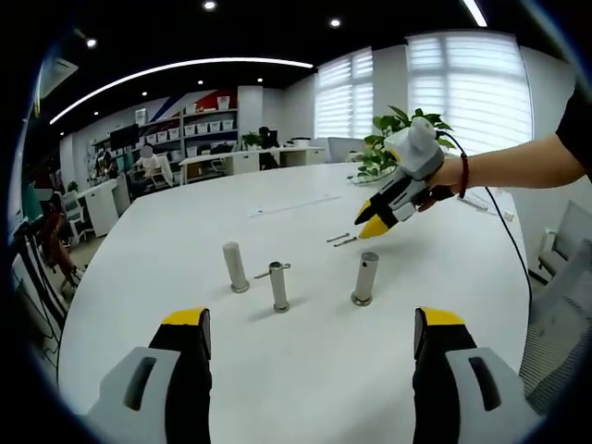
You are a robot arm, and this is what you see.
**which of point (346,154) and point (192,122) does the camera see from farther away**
point (192,122)

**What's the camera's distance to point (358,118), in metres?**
3.05 m

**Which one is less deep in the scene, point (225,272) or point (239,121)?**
point (225,272)

